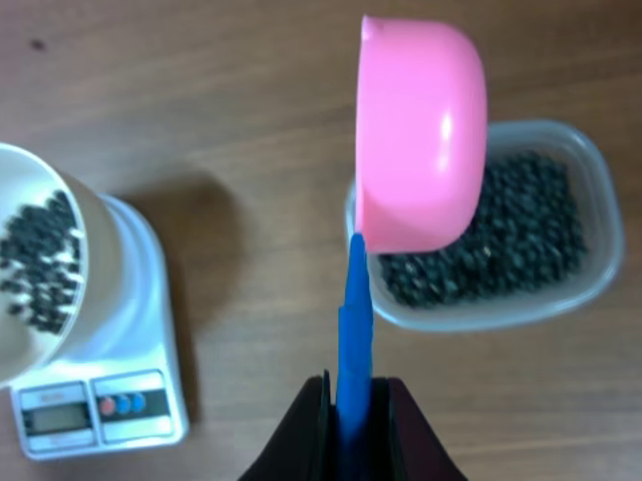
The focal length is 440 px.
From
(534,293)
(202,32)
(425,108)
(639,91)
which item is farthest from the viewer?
(202,32)

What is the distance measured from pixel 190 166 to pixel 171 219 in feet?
0.165

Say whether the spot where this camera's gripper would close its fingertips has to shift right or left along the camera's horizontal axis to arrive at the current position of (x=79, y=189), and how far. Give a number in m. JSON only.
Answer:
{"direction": "left", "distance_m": 0.175}

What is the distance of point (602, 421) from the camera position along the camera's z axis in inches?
11.59

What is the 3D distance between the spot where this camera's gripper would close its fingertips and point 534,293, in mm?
215

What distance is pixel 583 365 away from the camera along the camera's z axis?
0.986 ft

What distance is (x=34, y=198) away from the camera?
37.6cm

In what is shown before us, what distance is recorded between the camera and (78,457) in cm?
40.0

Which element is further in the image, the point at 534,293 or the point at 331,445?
the point at 534,293

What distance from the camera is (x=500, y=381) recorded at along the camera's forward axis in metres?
0.314

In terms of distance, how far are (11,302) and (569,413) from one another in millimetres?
449

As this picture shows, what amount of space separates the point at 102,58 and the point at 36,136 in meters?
0.100

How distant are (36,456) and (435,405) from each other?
34.2cm

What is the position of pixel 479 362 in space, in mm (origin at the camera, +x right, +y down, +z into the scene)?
(121, 93, 319)

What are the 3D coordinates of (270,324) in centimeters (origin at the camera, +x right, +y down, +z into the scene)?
(-4.1, 6.9, 36.4)

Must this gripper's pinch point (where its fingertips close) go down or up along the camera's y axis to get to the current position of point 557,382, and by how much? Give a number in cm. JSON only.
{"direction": "down", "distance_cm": 7.0}

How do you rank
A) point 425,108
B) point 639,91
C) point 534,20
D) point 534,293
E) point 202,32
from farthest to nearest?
1. point 202,32
2. point 534,20
3. point 639,91
4. point 534,293
5. point 425,108

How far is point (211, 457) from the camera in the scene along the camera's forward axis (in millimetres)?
369

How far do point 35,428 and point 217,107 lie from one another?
0.318 metres

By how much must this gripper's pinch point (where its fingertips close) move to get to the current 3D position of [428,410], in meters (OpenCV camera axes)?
(0.075, 0.096, 0.232)

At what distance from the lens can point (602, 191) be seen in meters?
0.242

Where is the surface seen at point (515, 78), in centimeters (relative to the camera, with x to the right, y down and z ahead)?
(15.3, -12.8, 32.8)

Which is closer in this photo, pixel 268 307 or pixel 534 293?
pixel 534 293

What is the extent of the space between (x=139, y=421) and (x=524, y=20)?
0.449m

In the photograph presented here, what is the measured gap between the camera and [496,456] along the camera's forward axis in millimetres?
311

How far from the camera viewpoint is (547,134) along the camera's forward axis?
0.252 m

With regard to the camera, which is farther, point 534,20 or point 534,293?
point 534,20
